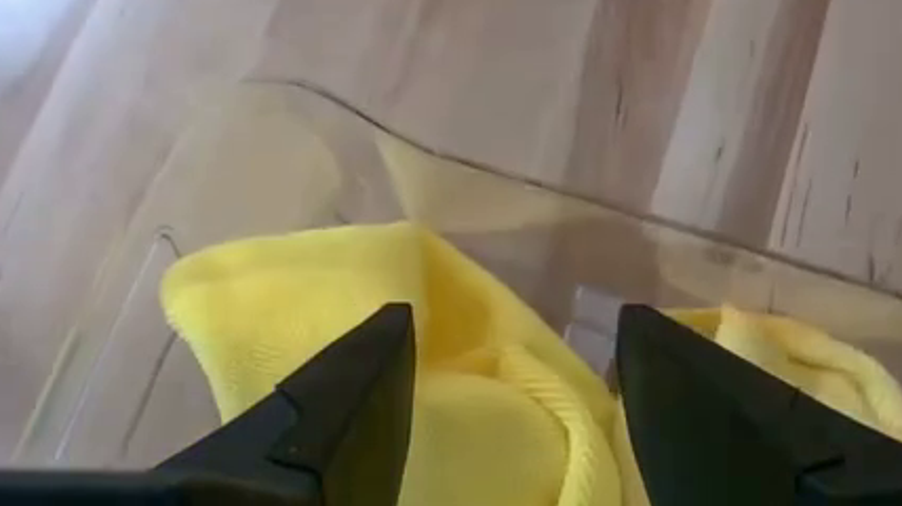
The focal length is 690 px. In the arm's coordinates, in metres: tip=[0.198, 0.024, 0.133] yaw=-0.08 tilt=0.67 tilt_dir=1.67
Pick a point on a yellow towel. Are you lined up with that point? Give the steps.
Yellow towel: at (479, 405)
Going straight down, the gripper lands at: (543, 381)
Error right in the image ≈ -0.016 m
Error up in the image ≈ -0.007 m
Image right, in the arm's axes = (cos(yaw), sin(yaw)) = (cos(-0.08), sin(-0.08)) = (0.997, -0.080)
Image up, in the arm's axes = (-sin(yaw), cos(yaw)) = (0.080, 0.997)
Move = error right × image right + error up × image up = -0.016 × (0.997, -0.080) + (-0.007) × (0.080, 0.997) = (-0.017, -0.006) m
Target = tip + move = (0.198, 0.024) + (-0.017, -0.006) = (0.181, 0.018) m
Distance to move = √((-0.017)² + (-0.006)²) = 0.018 m
Lined up (within 0.02 m)? 0.018 < 0.02, so yes
